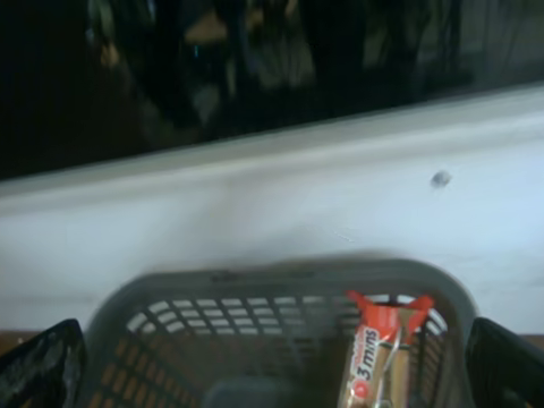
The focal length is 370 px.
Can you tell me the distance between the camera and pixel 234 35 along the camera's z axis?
39.8 cm

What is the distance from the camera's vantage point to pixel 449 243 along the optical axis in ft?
1.44

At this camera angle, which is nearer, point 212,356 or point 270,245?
point 270,245

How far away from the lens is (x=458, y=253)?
1.472 ft

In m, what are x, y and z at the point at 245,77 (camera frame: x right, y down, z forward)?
(-0.030, -0.144, 0.419)

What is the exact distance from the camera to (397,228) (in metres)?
0.44

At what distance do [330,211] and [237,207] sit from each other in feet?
0.38

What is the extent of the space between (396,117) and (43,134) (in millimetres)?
477

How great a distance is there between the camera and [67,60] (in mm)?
451

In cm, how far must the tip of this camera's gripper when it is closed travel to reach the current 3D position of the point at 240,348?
48.3

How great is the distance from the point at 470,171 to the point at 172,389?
0.50m

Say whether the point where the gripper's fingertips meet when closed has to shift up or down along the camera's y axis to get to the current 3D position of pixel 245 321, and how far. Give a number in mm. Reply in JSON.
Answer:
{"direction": "down", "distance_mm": 122}

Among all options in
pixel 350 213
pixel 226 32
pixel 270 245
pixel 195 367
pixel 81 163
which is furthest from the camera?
pixel 195 367

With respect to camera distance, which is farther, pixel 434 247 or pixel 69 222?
pixel 69 222

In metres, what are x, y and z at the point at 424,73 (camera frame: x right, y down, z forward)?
(0.157, -0.134, 0.372)

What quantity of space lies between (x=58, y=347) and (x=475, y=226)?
1.427 ft

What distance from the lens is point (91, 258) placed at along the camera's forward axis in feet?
2.00

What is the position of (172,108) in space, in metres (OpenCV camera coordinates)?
(-0.123, -0.119, 0.460)

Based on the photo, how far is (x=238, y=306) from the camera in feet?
1.55

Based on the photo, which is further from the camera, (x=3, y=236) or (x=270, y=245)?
(x=3, y=236)

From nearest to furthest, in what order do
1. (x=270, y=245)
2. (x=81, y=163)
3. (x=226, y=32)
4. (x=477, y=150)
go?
(x=477, y=150) < (x=226, y=32) < (x=270, y=245) < (x=81, y=163)

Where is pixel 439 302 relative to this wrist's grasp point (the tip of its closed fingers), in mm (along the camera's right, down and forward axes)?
(162, 61, 259)

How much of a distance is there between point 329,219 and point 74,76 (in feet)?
1.20

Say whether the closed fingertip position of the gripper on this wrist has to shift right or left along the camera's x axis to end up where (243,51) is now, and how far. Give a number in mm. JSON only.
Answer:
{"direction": "left", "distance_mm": 33}

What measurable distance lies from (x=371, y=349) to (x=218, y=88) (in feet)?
1.08

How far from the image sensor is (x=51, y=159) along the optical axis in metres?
0.55

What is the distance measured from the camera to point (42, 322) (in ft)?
2.74
